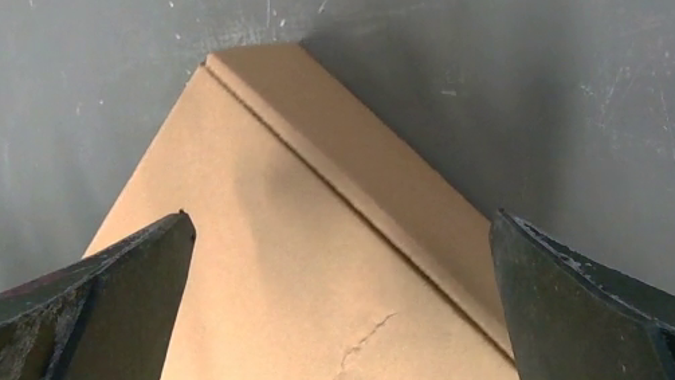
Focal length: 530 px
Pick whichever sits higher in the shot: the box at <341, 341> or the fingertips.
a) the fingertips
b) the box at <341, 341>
a)

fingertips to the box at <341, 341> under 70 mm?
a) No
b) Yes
b)

